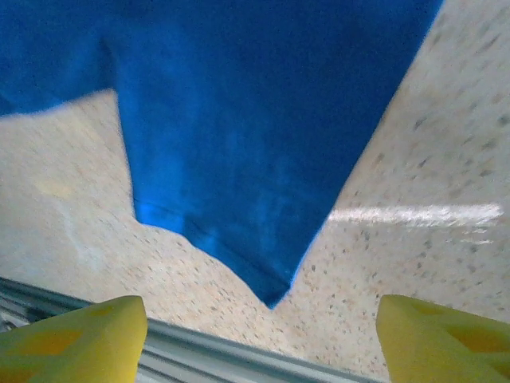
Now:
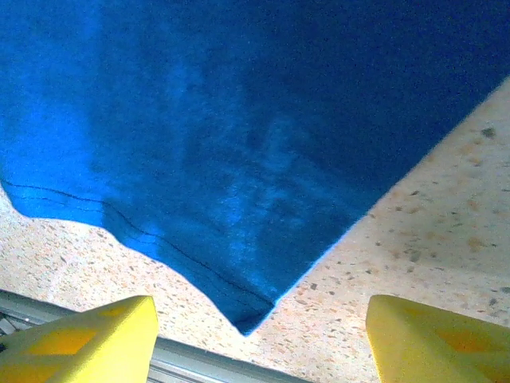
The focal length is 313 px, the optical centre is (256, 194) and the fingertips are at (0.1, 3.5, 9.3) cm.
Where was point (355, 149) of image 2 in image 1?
[319, 169]
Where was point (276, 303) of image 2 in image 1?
[291, 285]
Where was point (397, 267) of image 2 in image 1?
[359, 246]
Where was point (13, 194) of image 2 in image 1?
[137, 207]
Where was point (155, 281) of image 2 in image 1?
[211, 278]
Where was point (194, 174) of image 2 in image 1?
[239, 191]
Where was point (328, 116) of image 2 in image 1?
[304, 153]
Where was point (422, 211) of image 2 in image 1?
[363, 203]
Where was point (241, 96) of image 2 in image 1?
[263, 145]
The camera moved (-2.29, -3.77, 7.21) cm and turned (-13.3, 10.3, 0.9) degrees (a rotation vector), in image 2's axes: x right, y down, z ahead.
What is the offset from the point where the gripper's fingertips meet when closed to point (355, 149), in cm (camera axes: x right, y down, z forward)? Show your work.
Match in image 1: (319, 169)
Lens distortion: small
Without the rotation = (319, 169) rotated by (13.3, -10.3, -0.9) degrees = (262, 94)
Shift in x = 262 − 355 = -93 px
Pixels from centre = 262 − 256 = 6 px
Depth = (focal length × move right − pixels from centre × move ahead) ÷ shift = (313 × (-2.29) − 6 × 7.21) ÷ (-93) = (-716.77 − 43.26) ÷ (-93) = -760.03 ÷ (-93) = 8.2 cm
Right of the camera = (x − centre x) × depth ÷ focal length = (355 − 256) × 8.2 ÷ 313 = 2.6 cm
Down from the camera = (y − centre y) × depth ÷ focal length = (149 − 194) × 8.2 ÷ 313 = -1.2 cm
Offset = (right, down, depth) − fingertips = (2.6, -1.2, 8.2) − (0.1, 3.5, 9.3) = (2.5, -4.7, -1.1) cm
Between the fingers? no
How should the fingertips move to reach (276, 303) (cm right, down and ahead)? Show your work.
Match in image 1: (291, 285)
Lens distortion: small
Without the rotation = (291, 285) rotated by (13.3, -10.3, -0.9) degrees = (235, 209)
Shift in y = 209 − 303 = -94 px
Pixels from centre = 209 − 194 = 15 px
Depth = (focal length × move down − pixels from centre × move ahead) ÷ shift = (313 × (-3.77) − 15 × 7.21) ÷ (-94) = (-1180.01 − 108.15) ÷ (-94) = -1288.16 ÷ (-94) = 13.7 cm
Right of the camera = (x − centre x) × depth ÷ focal length = (276 − 256) × 13.7 ÷ 313 = 0.9 cm
Down from the camera = (y − centre y) × depth ÷ focal length = (303 − 194) × 13.7 ÷ 313 = 4.8 cm
Offset = (right, down, depth) − fingertips = (0.9, 4.8, 13.7) − (0.1, 3.5, 9.3) = (0.8, 1.3, 4.4) cm
Between the fingers? no
